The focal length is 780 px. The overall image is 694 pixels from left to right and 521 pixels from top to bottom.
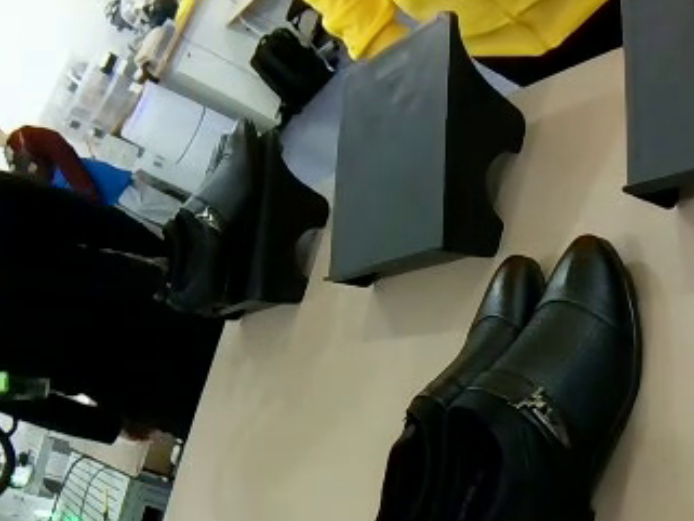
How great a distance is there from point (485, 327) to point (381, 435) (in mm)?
210

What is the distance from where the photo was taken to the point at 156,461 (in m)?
2.12

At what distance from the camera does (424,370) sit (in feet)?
2.42

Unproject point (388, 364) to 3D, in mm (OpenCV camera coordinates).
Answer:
(42, 106, 799)

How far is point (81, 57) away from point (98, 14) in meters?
0.32

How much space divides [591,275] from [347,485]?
0.36 meters

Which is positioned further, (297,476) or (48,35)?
(48,35)

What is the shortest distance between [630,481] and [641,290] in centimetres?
14.2

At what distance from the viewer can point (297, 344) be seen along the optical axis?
1.02 m

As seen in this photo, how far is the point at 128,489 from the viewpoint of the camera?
2.02 m

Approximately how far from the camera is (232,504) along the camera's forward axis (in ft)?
3.25

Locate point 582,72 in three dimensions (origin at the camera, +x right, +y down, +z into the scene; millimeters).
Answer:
(222, -186, 720)

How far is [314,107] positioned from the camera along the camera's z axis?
406.4 centimetres

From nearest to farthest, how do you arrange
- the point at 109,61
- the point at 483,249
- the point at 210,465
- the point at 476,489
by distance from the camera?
the point at 476,489 → the point at 483,249 → the point at 210,465 → the point at 109,61

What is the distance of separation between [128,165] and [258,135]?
12.231ft

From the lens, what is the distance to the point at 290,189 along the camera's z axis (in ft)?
3.60

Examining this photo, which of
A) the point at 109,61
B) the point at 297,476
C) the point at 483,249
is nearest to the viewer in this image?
the point at 483,249

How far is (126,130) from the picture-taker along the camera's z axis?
408.6cm

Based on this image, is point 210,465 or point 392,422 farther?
point 210,465

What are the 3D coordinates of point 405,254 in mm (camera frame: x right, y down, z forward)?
(54, -6, 732)

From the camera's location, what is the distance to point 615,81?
66.9 centimetres

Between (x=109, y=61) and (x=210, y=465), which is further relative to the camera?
(x=109, y=61)

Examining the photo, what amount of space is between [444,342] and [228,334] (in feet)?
2.02
